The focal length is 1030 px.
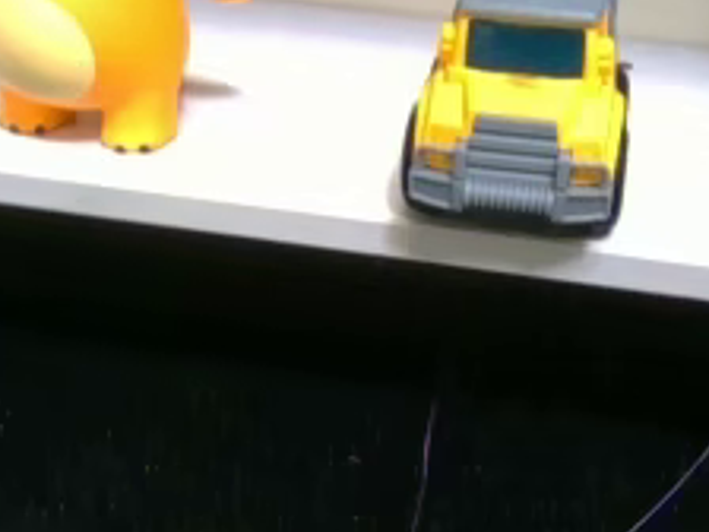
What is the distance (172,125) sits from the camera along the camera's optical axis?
1.153 ft

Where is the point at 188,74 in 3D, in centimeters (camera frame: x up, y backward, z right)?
(7.3, -41.1, -6.2)

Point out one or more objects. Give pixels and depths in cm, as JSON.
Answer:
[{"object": "yellow truck", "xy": [523, 83], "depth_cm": 27.8}]

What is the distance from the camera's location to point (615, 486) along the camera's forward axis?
0.340 m

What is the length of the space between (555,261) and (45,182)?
0.524ft

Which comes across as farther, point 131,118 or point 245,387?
point 245,387

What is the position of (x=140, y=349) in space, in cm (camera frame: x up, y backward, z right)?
(-3.4, -41.2, -8.3)

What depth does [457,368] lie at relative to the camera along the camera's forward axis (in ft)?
1.307

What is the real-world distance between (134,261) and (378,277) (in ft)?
0.354

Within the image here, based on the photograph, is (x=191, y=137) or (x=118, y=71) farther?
(x=191, y=137)

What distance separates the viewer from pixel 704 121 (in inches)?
14.77

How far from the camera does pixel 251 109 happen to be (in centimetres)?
37.9

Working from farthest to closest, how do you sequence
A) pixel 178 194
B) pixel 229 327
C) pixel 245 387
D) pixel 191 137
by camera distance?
pixel 229 327 > pixel 245 387 > pixel 191 137 > pixel 178 194

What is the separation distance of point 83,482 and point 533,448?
15.4 centimetres

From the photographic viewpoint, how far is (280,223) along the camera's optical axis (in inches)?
12.51

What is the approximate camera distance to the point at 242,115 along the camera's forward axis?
37.6 cm

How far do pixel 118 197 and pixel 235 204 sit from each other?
1.53 inches

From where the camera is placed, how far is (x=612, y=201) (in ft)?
0.940
